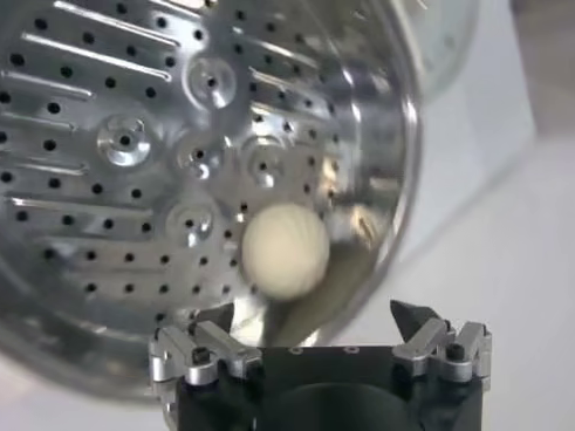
Tell me how much more distant the baozi at 285,252 is than point 68,346.
A: 0.04 metres
B: 0.06 metres
C: 0.02 metres
B: 0.06 metres
Judging from the image, how far is the baozi at 285,252 from the tray at 96,139?
A: 0.27 metres
B: 0.15 metres
B: 0.15 metres
Range to the tray at 96,139?
A: 0.26 metres
B: 0.14 metres
C: 0.07 metres
D: 0.48 metres
A: 0.26 metres
how far between point 541,268 and point 68,346
A: 0.54 metres
B: 0.25 metres
A: 0.54 metres
Can you tell how far point 210,120 is from the camera?
A: 0.51 metres
B: 0.29 metres
B: 0.29 metres
Am I right that point 541,268 is closer to the camera than point 224,93, or not?
A: Yes
B: No
B: No
What is the distance between the camera and point 309,179?
A: 0.16 metres
B: 0.33 metres
C: 0.23 metres
B: 0.33 metres
